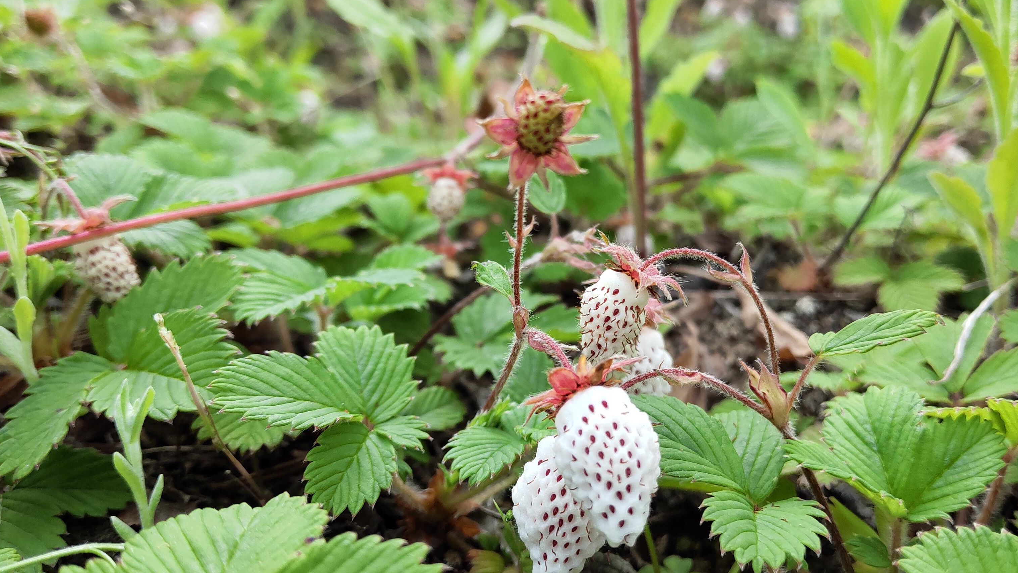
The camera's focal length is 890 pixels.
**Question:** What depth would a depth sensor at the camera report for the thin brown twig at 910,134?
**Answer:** 179 millimetres from the camera.

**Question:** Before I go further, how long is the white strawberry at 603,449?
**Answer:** Somewhere around 19 millimetres.

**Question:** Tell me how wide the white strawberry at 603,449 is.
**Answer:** About 11 millimetres.

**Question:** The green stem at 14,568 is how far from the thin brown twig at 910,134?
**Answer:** roughly 167 millimetres

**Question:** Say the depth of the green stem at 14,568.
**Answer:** Its depth is about 91 millimetres.

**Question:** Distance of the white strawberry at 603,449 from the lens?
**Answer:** Around 94 millimetres.

